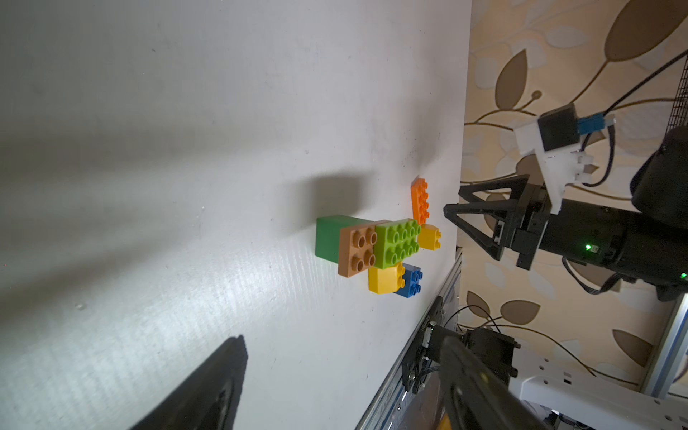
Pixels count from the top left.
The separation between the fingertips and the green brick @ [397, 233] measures 106 mm.
